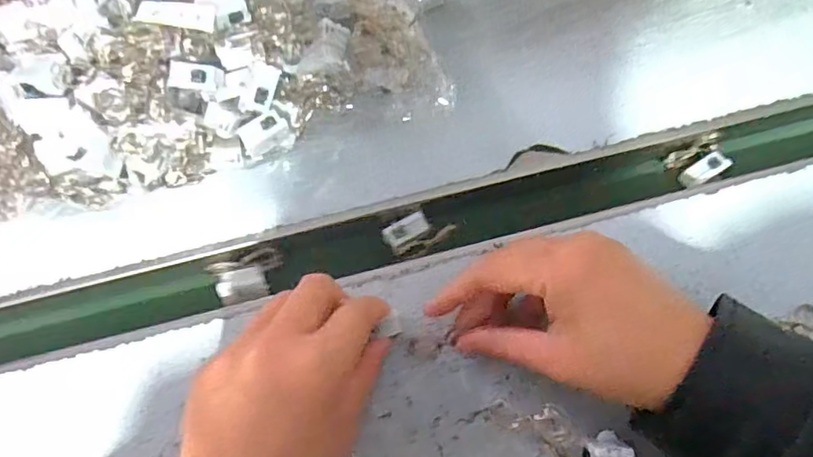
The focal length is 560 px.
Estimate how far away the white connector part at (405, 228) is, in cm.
35.1
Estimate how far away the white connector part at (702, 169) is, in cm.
36.0
